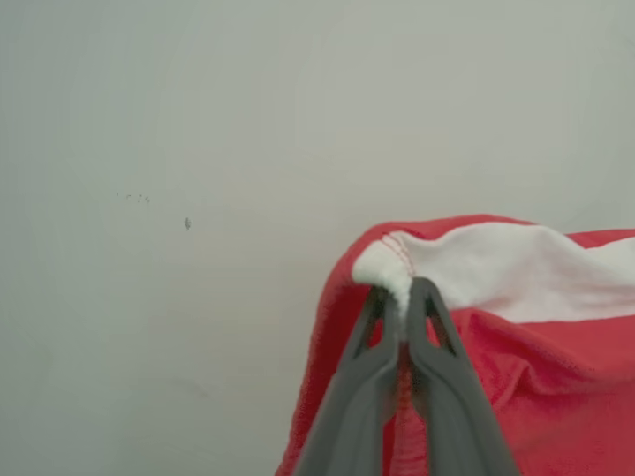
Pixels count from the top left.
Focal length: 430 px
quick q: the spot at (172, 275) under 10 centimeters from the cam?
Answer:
No.
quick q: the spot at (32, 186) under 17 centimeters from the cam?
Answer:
No.
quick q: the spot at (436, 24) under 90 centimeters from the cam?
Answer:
Yes.
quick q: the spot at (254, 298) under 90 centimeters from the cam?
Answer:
Yes.
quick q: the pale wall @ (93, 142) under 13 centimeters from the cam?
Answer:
No.
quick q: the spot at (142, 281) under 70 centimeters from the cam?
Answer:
Yes.
